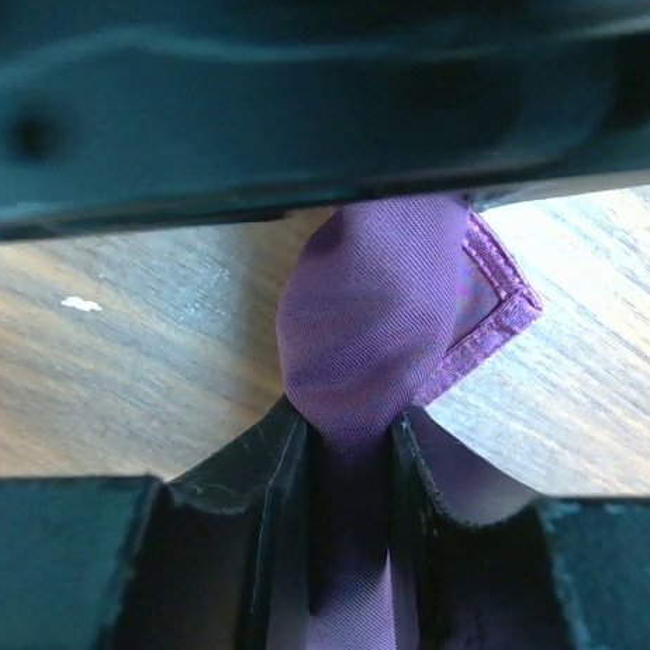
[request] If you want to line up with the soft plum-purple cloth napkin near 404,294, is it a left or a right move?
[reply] Right
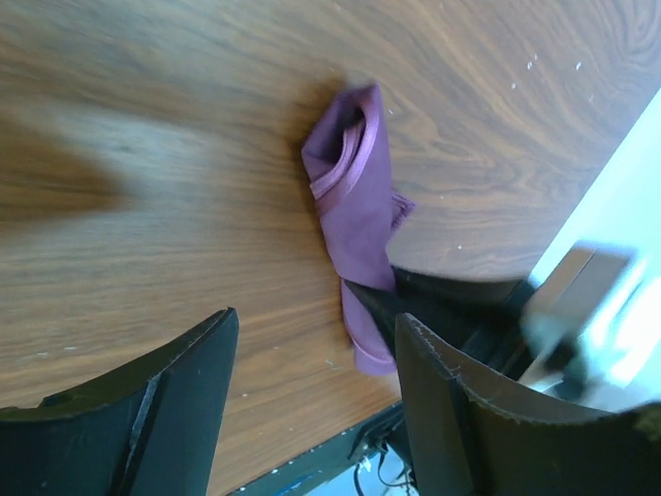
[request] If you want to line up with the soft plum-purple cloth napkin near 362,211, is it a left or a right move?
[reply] Right
